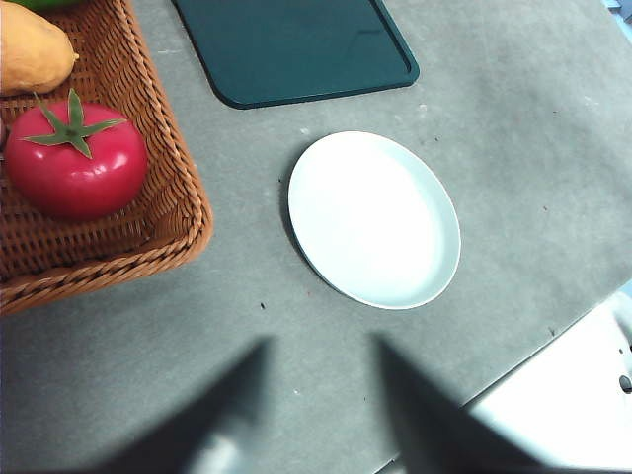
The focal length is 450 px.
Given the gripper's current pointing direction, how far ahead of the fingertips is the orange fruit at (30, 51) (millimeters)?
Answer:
225 mm
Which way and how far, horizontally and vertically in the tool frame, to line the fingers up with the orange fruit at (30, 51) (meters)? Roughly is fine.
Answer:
0.20 m to the left; 0.08 m up
